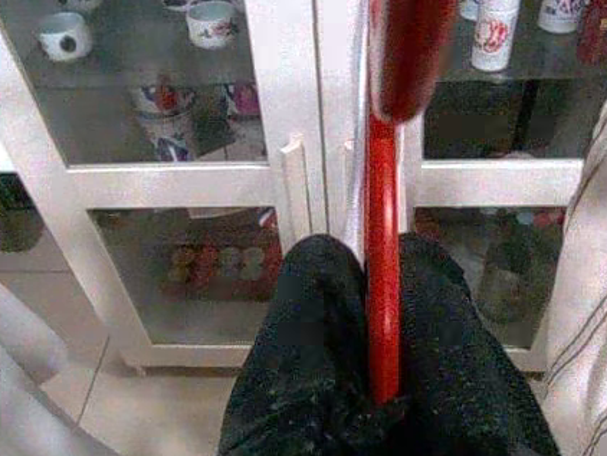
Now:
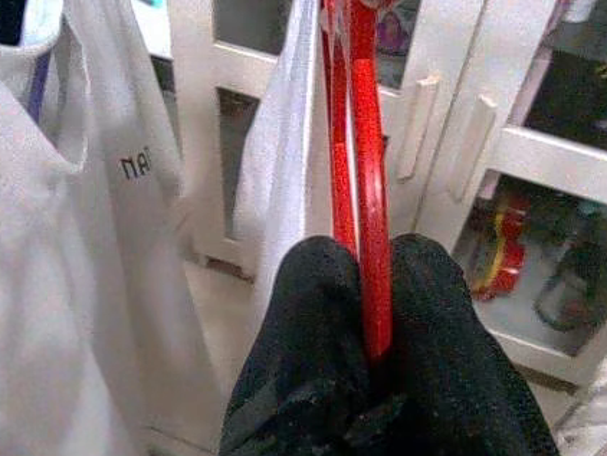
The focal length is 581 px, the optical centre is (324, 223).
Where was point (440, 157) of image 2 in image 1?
[330, 214]
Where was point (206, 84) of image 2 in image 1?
[74, 209]
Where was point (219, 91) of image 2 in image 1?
[90, 212]
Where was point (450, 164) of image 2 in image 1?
[342, 218]
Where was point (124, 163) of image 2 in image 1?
out of view
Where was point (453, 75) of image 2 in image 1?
[314, 133]
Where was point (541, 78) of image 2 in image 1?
hidden
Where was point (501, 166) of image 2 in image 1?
hidden
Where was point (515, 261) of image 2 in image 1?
hidden
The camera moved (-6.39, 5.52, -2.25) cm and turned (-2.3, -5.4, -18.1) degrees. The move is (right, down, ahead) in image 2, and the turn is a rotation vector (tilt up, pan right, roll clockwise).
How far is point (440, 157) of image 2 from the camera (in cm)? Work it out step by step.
In image 1: (330, 214)
Lens distortion: small
Corrected for the turn = (330, 214) rotated by (2.3, 5.4, 18.1) degrees = (390, 202)
Shift in x = 390 - 440 = -50 px
Pixels from centre = 390 - 324 = 66 px
Depth = (focal length * move right - pixels from centre * move ahead) / shift = (581 * (-6.39) - 66 * (-2.25)) / (-50) = (-3712.59 - (-148.5)) / (-50) = -3564.09 / (-50) = 71.3 cm
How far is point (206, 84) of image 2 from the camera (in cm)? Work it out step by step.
In image 1: (74, 209)
Lens distortion: small
Corrected for the turn = (74, 209) rotated by (2.3, 5.4, 18.1) degrees = (154, 121)
Shift in x = 154 - 206 = -52 px
Pixels from centre = 154 - 324 = -170 px
Depth = (focal length * move right - pixels from centre * move ahead) / shift = (581 * (-6.39) - (-170) * (-2.25)) / (-52) = (-3712.59 - 382.5) / (-52) = -4095.09 / (-52) = 78.8 cm
